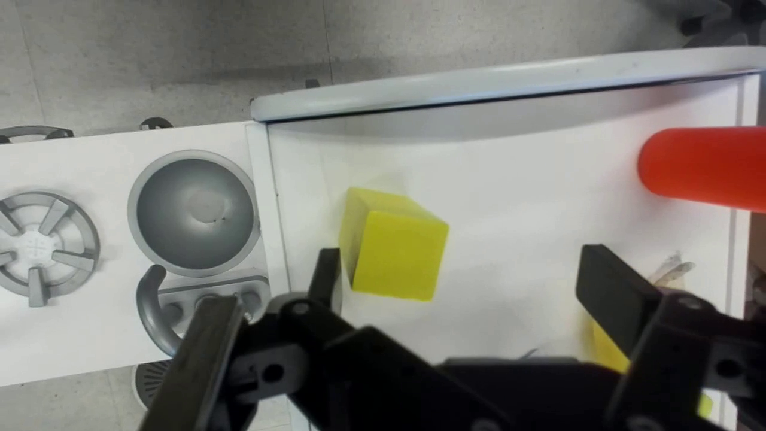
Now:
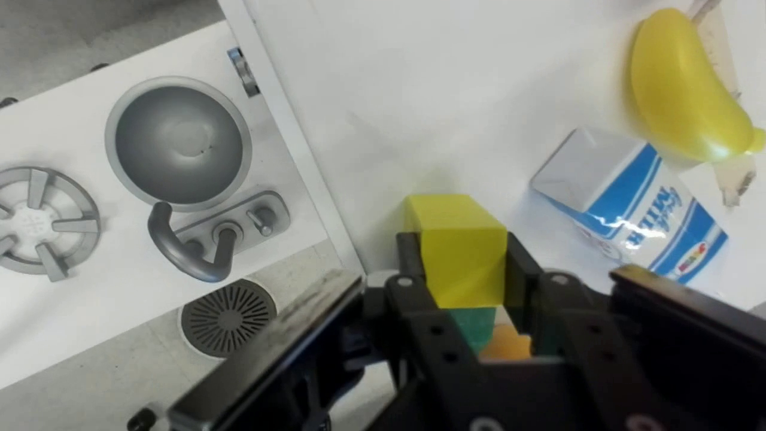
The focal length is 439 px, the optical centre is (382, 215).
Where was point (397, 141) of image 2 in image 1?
[373, 316]
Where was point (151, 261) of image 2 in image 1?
[129, 311]
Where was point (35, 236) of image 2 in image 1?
[32, 258]
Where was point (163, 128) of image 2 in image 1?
[187, 191]
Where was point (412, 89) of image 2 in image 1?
hidden
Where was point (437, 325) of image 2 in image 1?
on the gripper
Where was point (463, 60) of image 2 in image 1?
[448, 262]
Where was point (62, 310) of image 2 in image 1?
[26, 335]
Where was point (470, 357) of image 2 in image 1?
on the gripper
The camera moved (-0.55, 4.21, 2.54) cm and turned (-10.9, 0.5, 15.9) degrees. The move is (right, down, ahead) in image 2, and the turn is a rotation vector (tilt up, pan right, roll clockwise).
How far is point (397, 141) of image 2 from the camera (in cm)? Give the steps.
Match in image 1: (373, 316)
Lens distortion: small
Without the rotation = (373, 316) rotated by (10.9, -0.5, -15.9) degrees = (385, 231)
Parallax in y = 231 - 141 = 90 px
Pixels from centre = 231 - 215 = 16 px
Depth = (focal length * move down - pixels from centre * move ahead) / parallax = (439 * 4.21 - 16 * 2.54) / 90 = (1848.19 - 40.64) / 90 = 1807.55 / 90 = 20.1 cm
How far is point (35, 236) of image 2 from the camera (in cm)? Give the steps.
Match in image 1: (32, 258)
Lens distortion: small
Without the rotation = (32, 258) rotated by (10.9, -0.5, -15.9) degrees = (47, 269)
Parallax in y = 269 - 236 = 33 px
Pixels from centre = 269 - 215 = 54 px
Depth = (focal length * move down - pixels from centre * move ahead) / parallax = (439 * 4.21 - 54 * 2.54) / 33 = (1848.19 - 137.16) / 33 = 1711.03 / 33 = 51.8 cm
